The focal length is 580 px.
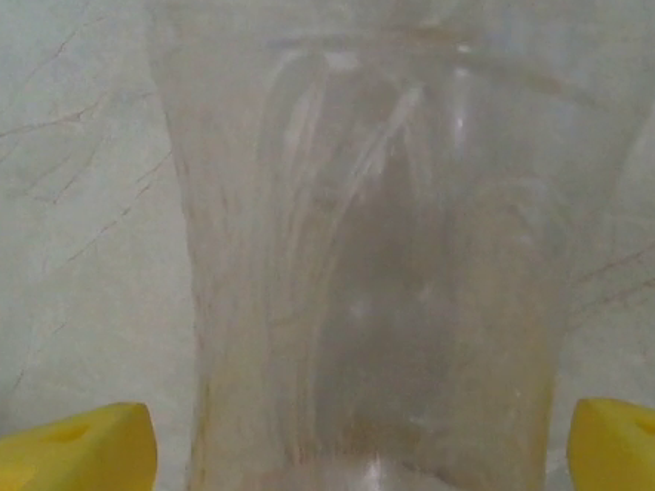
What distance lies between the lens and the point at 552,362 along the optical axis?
11.6 cm

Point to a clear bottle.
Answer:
[387,224]

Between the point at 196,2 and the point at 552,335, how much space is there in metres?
0.097

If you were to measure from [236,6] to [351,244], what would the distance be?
0.052m

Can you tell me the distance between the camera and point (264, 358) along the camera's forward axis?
133 mm

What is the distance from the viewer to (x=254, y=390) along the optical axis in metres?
0.136

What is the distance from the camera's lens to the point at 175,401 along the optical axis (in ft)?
0.489

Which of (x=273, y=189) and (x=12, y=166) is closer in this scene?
(x=273, y=189)

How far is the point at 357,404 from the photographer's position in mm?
126

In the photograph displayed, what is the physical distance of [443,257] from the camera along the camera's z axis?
11.3cm

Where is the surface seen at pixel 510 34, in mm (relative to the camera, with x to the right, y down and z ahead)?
(32, -37, 98)

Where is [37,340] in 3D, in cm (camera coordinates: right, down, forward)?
(-7.6, 2.5, 15.7)

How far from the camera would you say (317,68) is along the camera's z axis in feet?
0.363

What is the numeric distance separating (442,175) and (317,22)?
0.037 m

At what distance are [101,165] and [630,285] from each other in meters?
0.114

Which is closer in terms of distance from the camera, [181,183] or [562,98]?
[562,98]

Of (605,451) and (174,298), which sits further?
(174,298)

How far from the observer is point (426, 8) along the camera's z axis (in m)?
0.100
